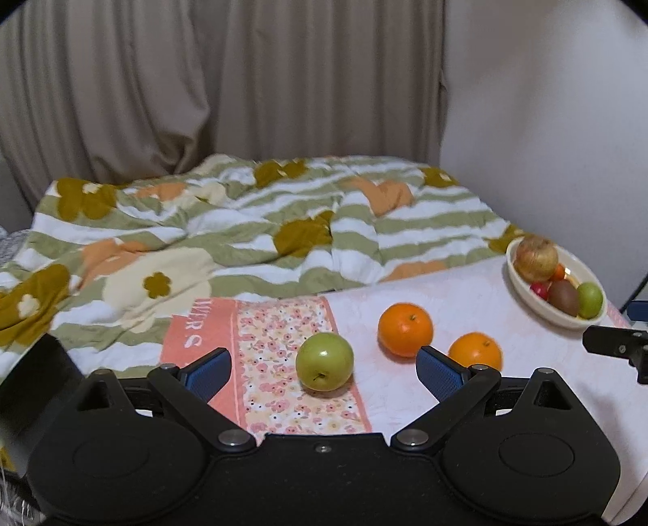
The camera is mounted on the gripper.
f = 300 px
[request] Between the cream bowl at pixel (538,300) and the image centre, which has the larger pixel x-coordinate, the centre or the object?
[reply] the object
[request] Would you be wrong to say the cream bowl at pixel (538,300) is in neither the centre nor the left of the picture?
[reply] no
